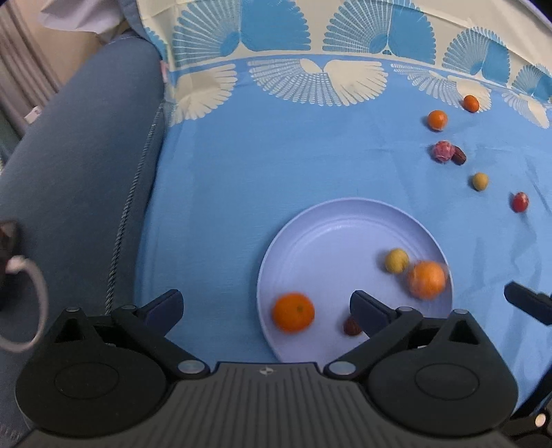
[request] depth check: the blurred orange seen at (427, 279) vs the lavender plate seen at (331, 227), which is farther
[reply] the lavender plate
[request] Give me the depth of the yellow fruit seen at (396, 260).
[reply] roughly 22.9 centimetres
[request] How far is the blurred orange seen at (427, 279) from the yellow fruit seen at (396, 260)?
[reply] roughly 3.7 centimetres
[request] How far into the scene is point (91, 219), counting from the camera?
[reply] roughly 21.4 centimetres
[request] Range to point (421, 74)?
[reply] roughly 40.2 centimetres
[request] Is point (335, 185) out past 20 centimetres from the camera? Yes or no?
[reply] yes
